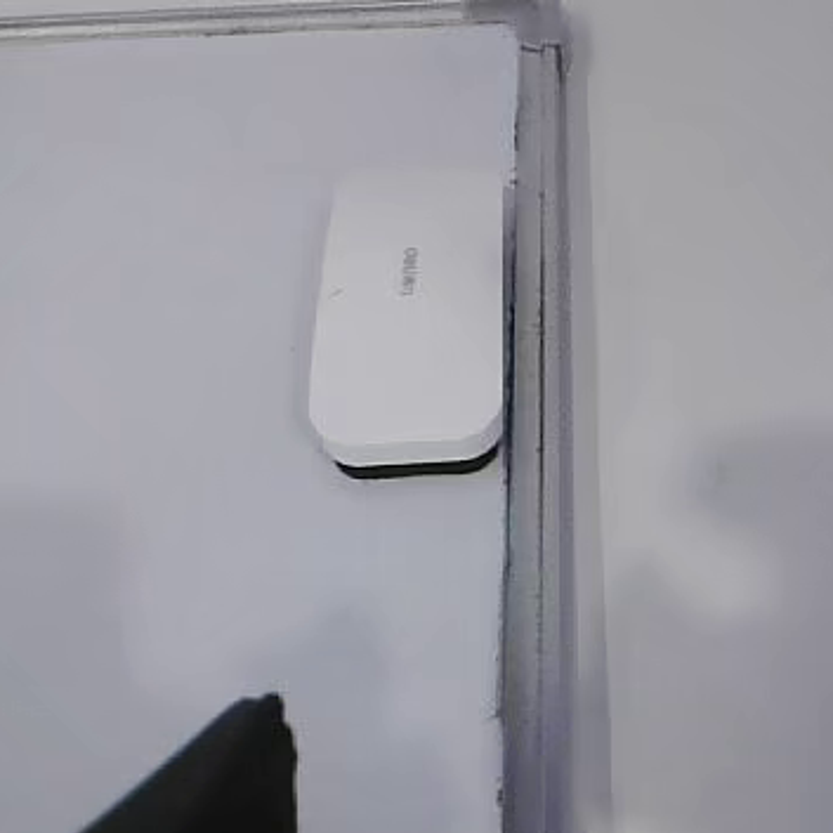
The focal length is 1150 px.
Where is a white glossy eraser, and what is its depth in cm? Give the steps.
Position in the image: (409, 348)
Opposite edges: (317, 320), (503, 320)
Apparent size = 503 - 317 = 186 px
Physical size ≈ 6.4 cm
Depth = focal length · physical size / apparent size = 1150 · 6.4 / 186 = 39.6 cm
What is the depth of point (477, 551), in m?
0.365
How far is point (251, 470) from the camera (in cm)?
38.9
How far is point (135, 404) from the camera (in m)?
0.408
